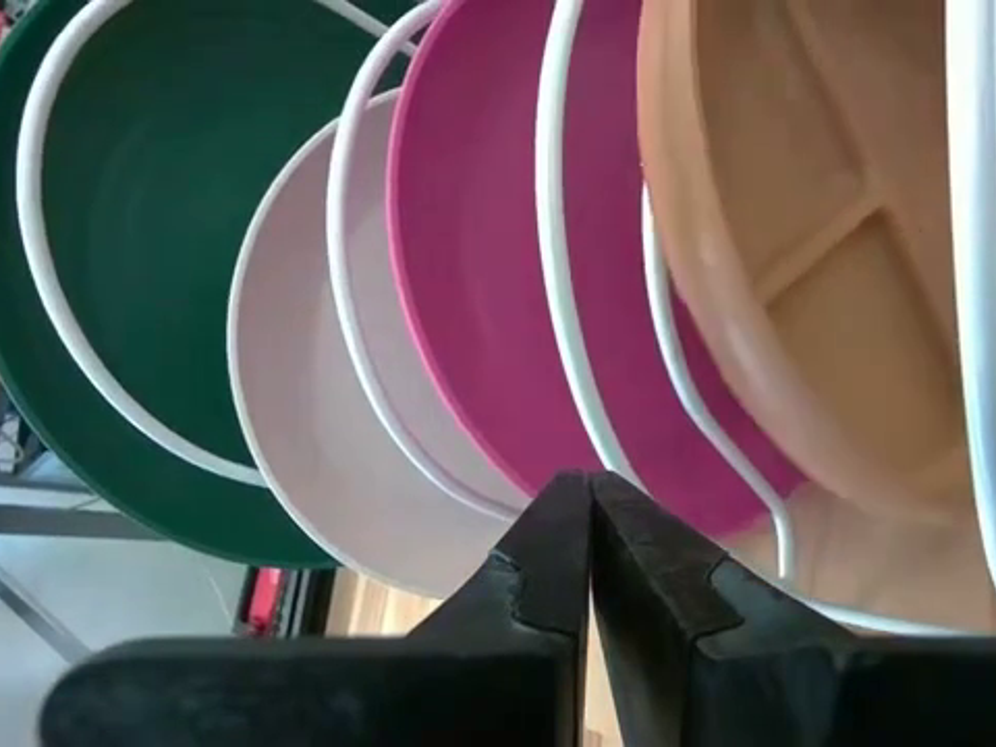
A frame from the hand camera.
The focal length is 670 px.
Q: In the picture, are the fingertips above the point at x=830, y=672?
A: yes
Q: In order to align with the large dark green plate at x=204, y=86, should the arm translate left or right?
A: left
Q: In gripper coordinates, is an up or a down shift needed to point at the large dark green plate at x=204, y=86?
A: up
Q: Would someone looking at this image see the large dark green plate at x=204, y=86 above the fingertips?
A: yes
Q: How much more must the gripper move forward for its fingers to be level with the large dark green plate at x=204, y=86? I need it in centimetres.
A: 15.2 cm
